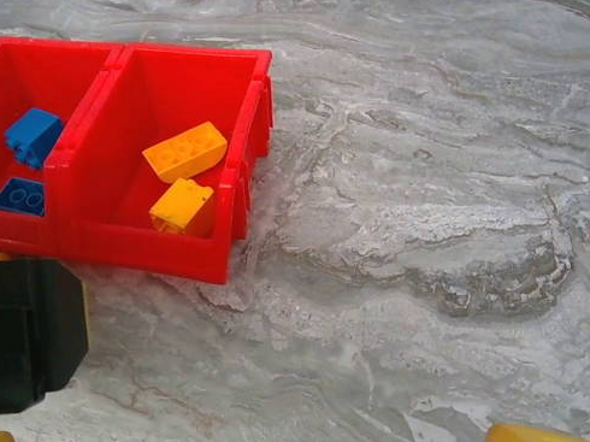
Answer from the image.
If a vertical crop line were drawn between the blue brick located at (31,137) and the yellow lego located at (189,153), which side, left or right, should you keep to retain the blue brick located at (31,137)?
left
With x increasing to the right across the image, is the x-coordinate of the blue brick located at (31,137) less than that of the yellow lego located at (189,153)?
yes
